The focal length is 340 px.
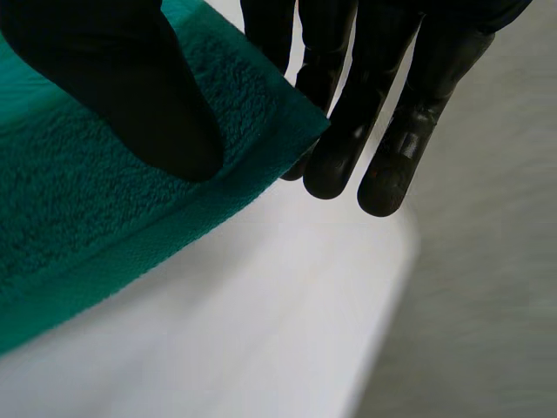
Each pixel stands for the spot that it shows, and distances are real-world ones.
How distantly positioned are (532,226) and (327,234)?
356 millimetres

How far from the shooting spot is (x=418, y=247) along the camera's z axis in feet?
2.140

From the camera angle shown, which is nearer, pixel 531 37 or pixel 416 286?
pixel 531 37

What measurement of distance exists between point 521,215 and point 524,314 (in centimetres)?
18.8

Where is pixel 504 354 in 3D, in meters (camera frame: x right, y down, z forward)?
(0.432, 0.281, 0.641)

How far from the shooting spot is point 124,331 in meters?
0.219

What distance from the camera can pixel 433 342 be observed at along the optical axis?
2.297 feet

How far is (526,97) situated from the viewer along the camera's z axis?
19.63 inches

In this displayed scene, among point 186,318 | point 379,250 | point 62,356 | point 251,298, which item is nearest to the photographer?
point 62,356

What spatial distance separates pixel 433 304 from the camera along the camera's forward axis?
675 mm

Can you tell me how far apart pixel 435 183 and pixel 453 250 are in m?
0.131

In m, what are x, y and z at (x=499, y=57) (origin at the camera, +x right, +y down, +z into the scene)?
(0.329, -0.217, 0.497)

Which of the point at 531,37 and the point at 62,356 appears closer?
the point at 62,356

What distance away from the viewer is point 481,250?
1.964 feet

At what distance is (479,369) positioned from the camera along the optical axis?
0.675m

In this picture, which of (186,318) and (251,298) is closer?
(186,318)

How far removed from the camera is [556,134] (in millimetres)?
496

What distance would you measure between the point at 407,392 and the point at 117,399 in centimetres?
76.6

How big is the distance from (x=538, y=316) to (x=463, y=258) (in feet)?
0.506

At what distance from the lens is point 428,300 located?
0.678 meters

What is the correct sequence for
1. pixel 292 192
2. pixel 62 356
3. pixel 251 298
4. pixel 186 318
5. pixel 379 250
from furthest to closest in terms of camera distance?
pixel 379 250
pixel 292 192
pixel 251 298
pixel 186 318
pixel 62 356

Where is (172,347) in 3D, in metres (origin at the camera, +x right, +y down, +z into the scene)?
(-0.072, 0.099, 0.241)

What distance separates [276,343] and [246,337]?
3.9 centimetres
